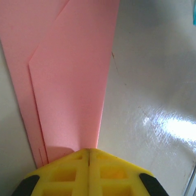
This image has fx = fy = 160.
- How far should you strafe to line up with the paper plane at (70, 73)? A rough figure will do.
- Seen from the wrist camera, the paper plane at (70, 73) is offset from the fingertips by 1 cm left.
